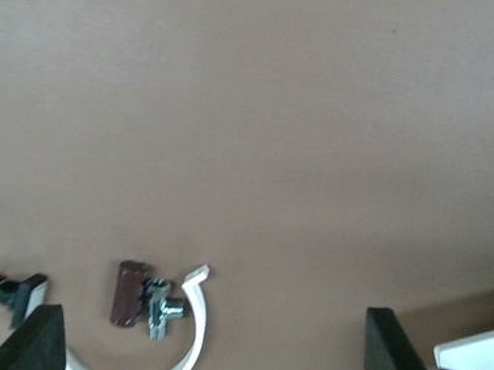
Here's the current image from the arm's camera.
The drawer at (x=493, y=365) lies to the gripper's right.
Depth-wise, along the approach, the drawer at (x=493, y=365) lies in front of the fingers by 29.3 centimetres.
